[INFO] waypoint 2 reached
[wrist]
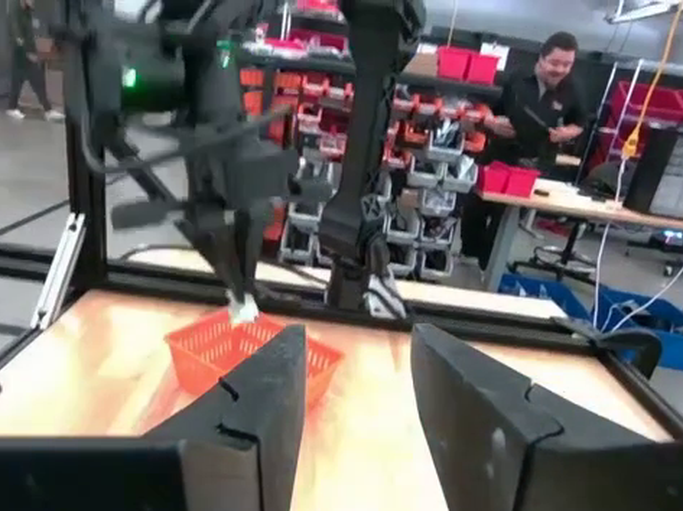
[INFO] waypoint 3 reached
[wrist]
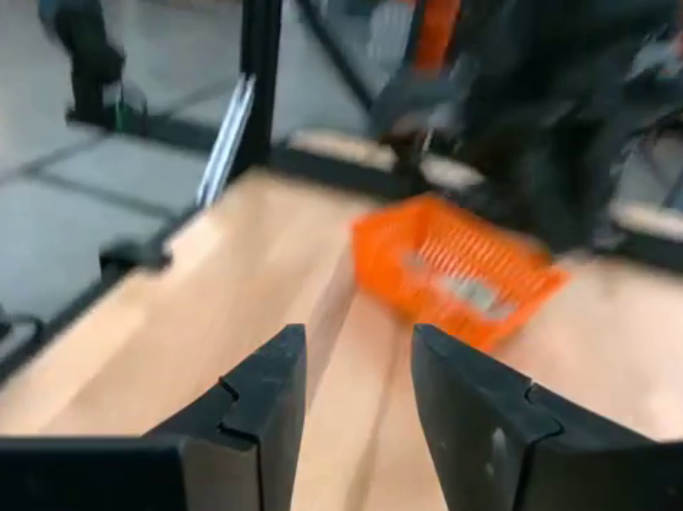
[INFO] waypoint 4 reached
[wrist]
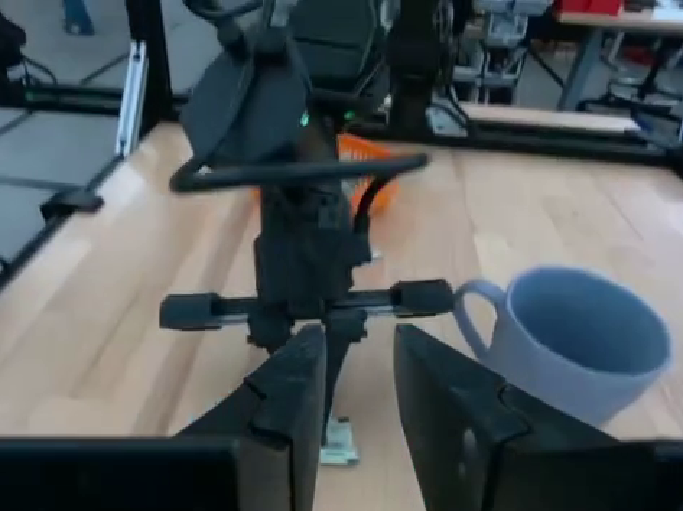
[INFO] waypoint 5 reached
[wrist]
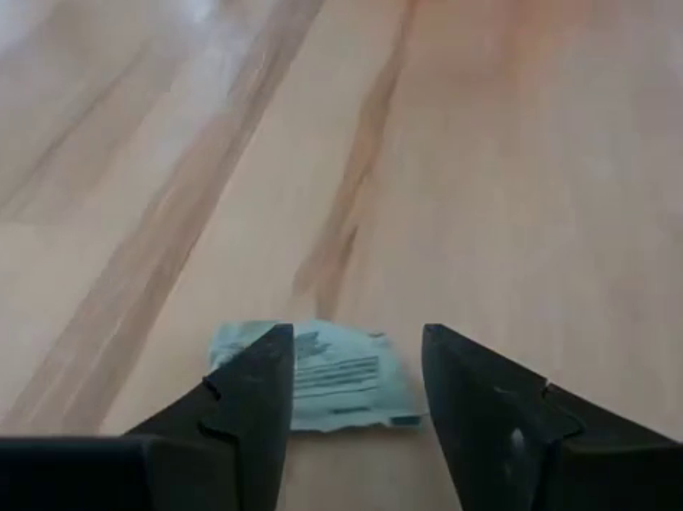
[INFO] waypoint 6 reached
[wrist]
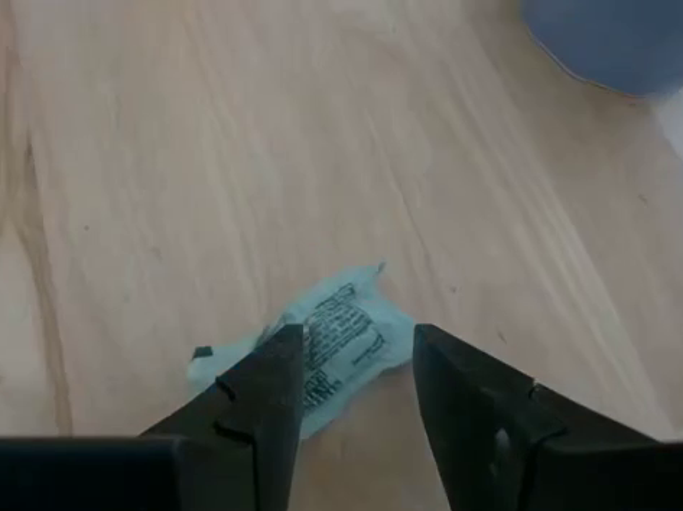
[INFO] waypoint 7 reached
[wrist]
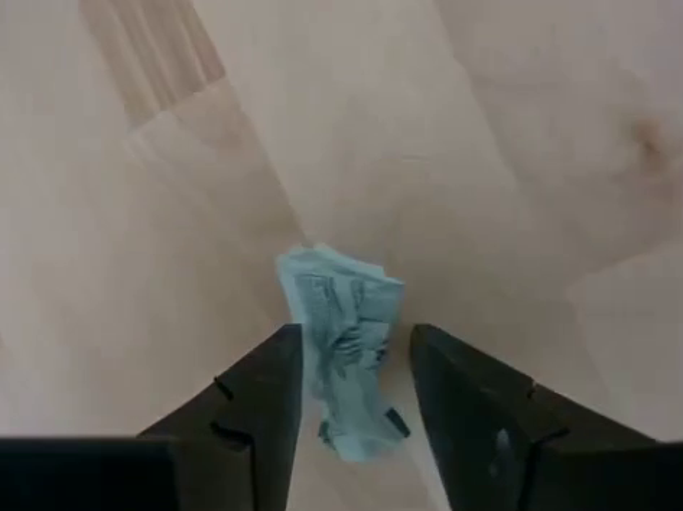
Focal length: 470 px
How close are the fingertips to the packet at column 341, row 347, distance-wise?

0.4 centimetres

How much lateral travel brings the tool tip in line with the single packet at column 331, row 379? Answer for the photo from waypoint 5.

Left by 0.6 centimetres

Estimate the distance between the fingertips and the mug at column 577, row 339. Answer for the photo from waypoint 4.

24.7 centimetres

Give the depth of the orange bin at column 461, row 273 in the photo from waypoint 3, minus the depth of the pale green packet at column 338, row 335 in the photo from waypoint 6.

32.0 centimetres

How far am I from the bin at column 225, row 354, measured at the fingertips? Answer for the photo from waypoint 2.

44.1 centimetres

